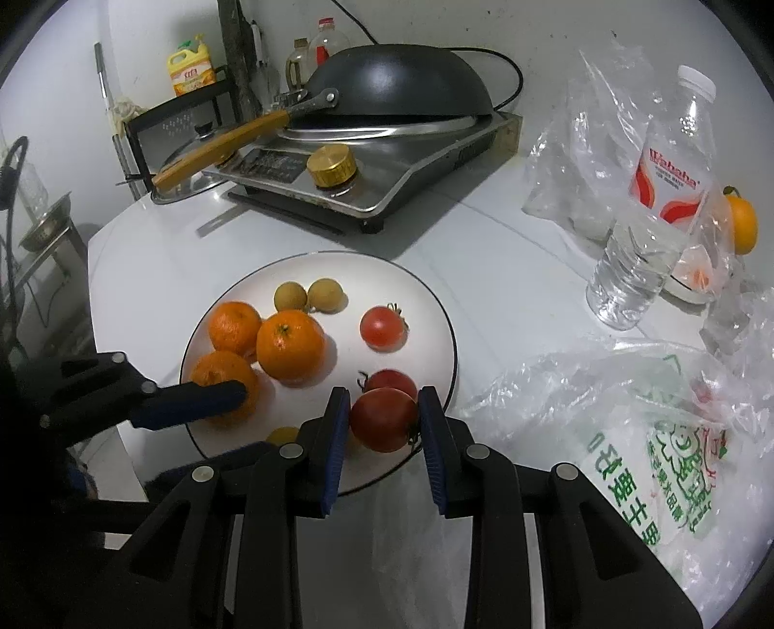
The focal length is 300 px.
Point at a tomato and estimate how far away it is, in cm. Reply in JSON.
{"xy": [382, 418], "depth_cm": 10.9}
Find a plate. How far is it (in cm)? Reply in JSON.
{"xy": [369, 280], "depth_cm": 21.8}
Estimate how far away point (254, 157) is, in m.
0.298
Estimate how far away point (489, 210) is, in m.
0.319
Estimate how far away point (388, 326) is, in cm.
18.2
